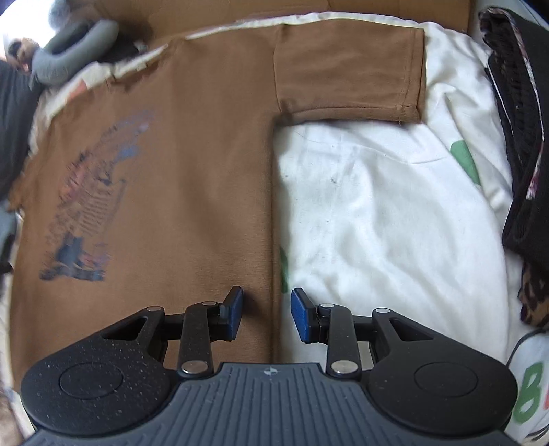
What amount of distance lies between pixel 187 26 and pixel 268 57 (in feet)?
1.278

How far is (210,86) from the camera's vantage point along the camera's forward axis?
26.8 cm

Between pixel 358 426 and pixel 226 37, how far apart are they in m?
0.442

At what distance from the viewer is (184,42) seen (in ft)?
1.120

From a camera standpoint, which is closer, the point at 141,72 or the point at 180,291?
the point at 180,291

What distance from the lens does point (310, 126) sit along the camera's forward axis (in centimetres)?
20.5

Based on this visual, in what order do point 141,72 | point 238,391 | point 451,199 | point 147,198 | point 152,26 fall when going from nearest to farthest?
point 238,391
point 451,199
point 147,198
point 141,72
point 152,26

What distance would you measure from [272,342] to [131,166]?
0.788ft

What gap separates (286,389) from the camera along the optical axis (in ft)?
0.155

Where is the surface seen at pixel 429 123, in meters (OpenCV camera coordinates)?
(0.133, -0.089, 0.173)

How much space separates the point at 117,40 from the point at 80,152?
1.439 ft

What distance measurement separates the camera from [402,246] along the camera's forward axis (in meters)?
0.147

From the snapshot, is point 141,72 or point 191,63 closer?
point 191,63

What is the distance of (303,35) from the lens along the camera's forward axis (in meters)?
0.257

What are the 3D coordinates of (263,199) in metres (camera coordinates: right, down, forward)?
(-0.007, -0.021, 0.182)

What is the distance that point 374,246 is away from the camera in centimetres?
15.4

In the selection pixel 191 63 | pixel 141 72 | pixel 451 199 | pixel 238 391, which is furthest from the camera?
pixel 141 72

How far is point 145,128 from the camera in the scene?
0.916 ft

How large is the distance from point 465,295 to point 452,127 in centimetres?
13.3

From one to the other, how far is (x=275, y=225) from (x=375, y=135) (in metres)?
0.109

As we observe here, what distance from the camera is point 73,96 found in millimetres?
393

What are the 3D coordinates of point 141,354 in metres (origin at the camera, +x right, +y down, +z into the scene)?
(-0.034, 0.032, 0.054)

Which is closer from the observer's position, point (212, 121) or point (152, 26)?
point (212, 121)
